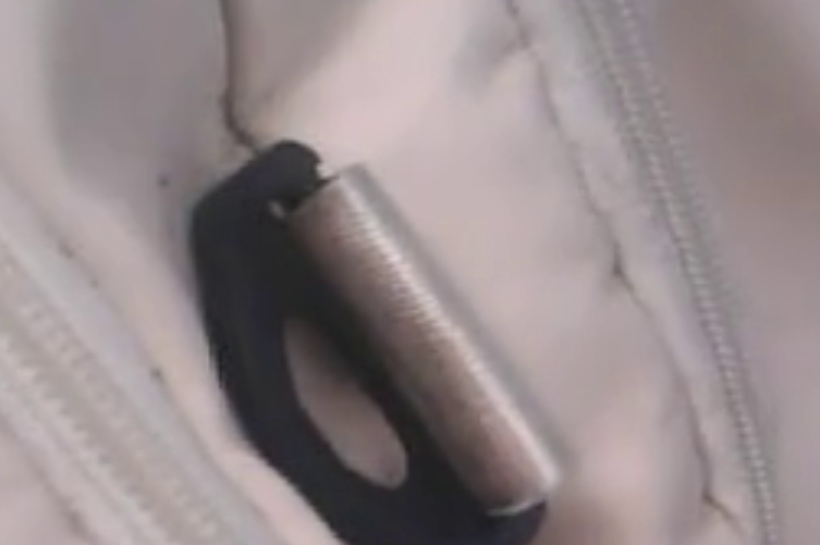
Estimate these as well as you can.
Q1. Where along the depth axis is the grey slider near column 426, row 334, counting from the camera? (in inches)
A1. 6.6 inches

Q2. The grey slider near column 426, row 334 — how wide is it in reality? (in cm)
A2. 1.1 centimetres

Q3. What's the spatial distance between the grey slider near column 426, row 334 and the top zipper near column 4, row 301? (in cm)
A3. 4.8 centimetres

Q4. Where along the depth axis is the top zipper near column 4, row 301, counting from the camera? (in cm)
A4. 13.5 centimetres

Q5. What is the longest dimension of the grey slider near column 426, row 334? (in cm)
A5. 4.1 centimetres

